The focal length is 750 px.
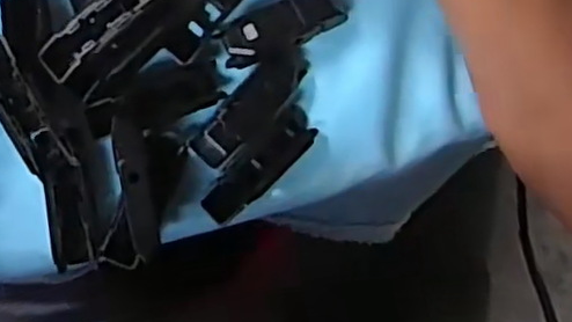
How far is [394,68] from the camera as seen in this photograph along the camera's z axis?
0.388 m

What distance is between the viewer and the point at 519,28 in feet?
1.127

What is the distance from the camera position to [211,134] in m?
0.360

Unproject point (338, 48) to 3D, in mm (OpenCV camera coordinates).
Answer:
(26, -58, 383)

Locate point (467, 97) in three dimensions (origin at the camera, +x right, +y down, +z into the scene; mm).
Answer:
(93, -33, 397)

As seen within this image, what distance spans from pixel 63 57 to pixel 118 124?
0.138 ft

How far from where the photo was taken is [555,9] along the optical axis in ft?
1.091

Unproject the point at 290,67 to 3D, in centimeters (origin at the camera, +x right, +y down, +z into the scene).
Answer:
(0.1, -4.6, 37.2)

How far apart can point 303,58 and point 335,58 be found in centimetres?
1.6

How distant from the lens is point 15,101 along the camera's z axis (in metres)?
0.335

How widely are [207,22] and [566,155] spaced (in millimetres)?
182

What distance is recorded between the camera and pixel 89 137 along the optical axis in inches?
14.00

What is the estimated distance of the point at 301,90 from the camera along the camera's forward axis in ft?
1.255

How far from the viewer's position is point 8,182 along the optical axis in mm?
360

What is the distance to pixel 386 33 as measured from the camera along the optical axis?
384 mm

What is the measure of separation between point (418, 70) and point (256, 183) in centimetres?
10.4
